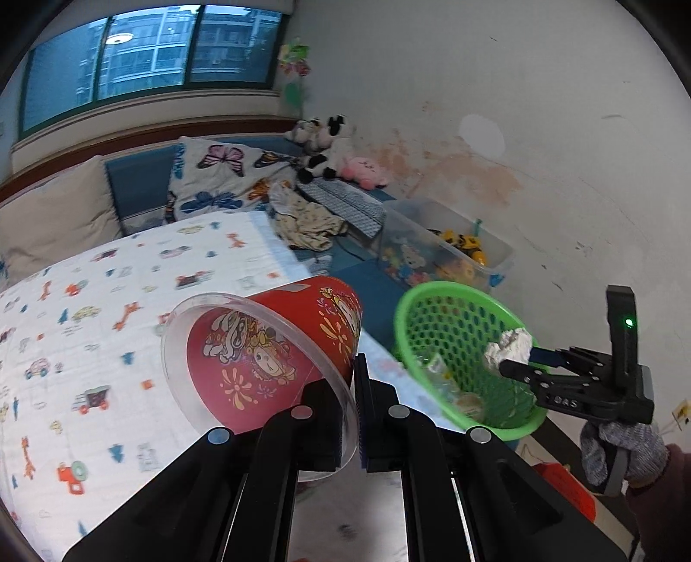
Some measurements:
In this photo, of the paper ball at [510, 346] and the red printed noodle cup at [268, 359], the one closer to the camera is the red printed noodle cup.
From the camera, the spot at [328, 138] is more distant than the basket at [432, 311] by 26.8 inches.
The spot at [533, 117] is at a depth of 22.5 inches.
The camera depth at the spot at [473, 365] is 18.2 inches.
The spot at [175, 123] appears at a camera distance of 40.1 inches.
Along the optical axis, the spot at [245, 97] lies beyond the spot at [286, 397] by 49.6 inches.
From where the picture was taken, the spot at [412, 241] is about 32.1 inches away.
The actual distance between the paper ball at [510, 346] and the red printed noodle cup at [268, 359] is close to 9.5 inches.
